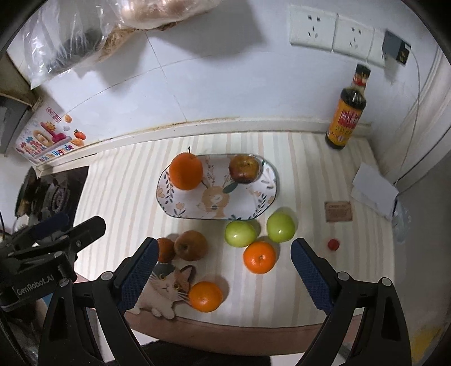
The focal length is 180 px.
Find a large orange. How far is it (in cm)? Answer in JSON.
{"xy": [185, 168], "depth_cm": 35.4}
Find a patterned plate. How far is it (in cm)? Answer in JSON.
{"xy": [218, 198], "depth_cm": 38.7}
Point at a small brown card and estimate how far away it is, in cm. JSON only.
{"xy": [337, 211], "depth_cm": 33.4}
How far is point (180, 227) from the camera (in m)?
0.38
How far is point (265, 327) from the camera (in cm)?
26.6
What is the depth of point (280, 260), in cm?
32.0
